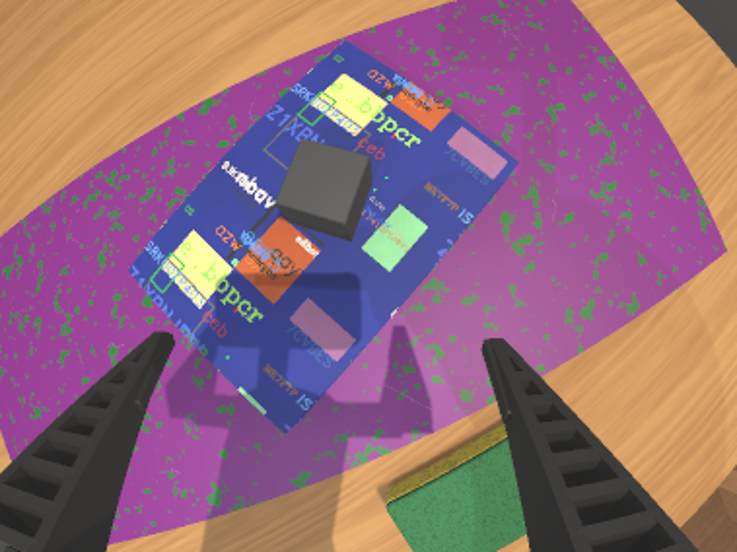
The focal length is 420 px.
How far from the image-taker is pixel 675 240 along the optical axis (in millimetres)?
250

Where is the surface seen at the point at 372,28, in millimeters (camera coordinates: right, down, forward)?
(3, -189, 284)

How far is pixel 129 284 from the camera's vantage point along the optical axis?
26.3cm

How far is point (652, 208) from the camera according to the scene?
0.832 feet

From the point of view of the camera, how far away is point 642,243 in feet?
0.822

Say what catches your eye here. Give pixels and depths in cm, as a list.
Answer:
- book [308,280]: 22.8 cm
- cube [325,189]: 19.7 cm
- sponge [459,506]: 20.4 cm

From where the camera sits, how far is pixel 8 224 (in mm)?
278

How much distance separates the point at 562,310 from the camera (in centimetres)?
24.7

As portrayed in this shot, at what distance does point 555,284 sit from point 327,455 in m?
0.177

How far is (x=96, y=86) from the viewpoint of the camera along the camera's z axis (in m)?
0.292

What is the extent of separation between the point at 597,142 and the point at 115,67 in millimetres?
399

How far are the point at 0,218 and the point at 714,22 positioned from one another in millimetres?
781

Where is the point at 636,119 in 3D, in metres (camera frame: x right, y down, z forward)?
(0.207, -0.120, 0.264)

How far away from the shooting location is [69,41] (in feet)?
1.002
